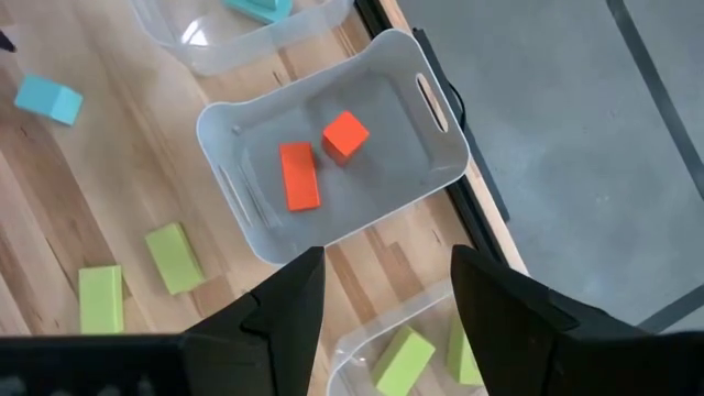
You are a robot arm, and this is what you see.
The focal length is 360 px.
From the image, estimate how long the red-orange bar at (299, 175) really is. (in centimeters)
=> Roughly 6.2 cm at its longest.
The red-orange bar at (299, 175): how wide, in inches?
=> About 1.2 in, judging by the image.
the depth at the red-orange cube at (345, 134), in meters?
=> The red-orange cube at (345, 134) sits about 0.310 m away.
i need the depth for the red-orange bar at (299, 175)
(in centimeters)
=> 33.3 cm.
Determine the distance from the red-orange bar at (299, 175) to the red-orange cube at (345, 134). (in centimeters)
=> Looks like 6.0 cm.
